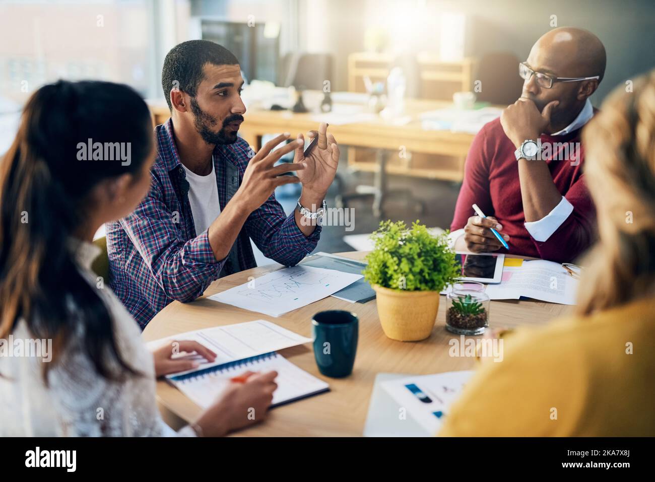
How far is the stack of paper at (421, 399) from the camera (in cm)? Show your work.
Endpoints: (380, 384), (465, 384)
Actual size ≈ 13.8 cm
Apparent size = 465 − 380 = 85 px
Focal length ≈ 620 px
Depth = focal length × actual size ÷ apparent size = 620 × 13.8 ÷ 85 = 100.7 cm
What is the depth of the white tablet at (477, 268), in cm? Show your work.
Endpoints: (458, 257), (504, 258)
Actual size ≈ 12.0 cm
Apparent size = √((504 − 458)² + (258 − 257)²) = 46 px
Depth = focal length × actual size ÷ apparent size = 620 × 12.0 ÷ 46 = 161.7 cm
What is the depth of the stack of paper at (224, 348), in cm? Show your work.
Endpoints: (175, 373), (311, 339)
Actual size ≈ 27.4 cm
Apparent size = √((311 − 175)² + (373 − 339)²) = 140 px
Depth = focal length × actual size ÷ apparent size = 620 × 27.4 ÷ 140 = 121.3 cm
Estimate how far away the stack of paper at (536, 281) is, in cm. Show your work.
Endpoints: (486, 285), (576, 291)
Actual size ≈ 21.7 cm
Apparent size = √((576 − 486)² + (291 − 285)²) = 90 px
Depth = focal length × actual size ÷ apparent size = 620 × 21.7 ÷ 90 = 149.5 cm
